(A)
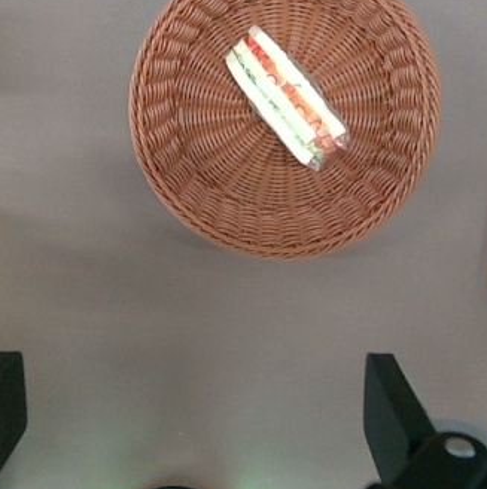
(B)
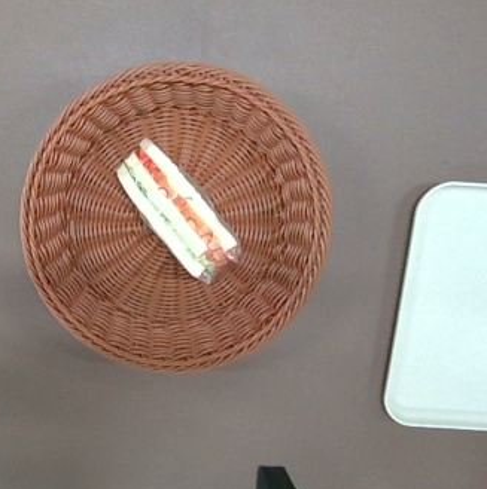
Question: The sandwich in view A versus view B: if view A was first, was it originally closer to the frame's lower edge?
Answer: no

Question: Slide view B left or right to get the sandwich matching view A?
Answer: right

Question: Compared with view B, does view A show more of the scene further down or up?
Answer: down

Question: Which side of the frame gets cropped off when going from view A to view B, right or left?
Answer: left

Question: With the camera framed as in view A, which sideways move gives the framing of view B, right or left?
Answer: right

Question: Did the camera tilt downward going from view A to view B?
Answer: no

